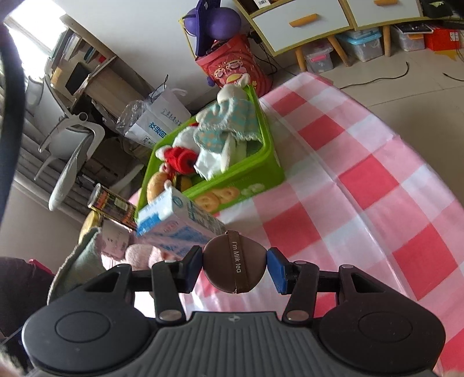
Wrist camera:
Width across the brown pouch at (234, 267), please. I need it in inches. 1.6
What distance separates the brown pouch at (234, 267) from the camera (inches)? 5.0
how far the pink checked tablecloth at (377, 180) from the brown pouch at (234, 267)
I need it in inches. 7.4
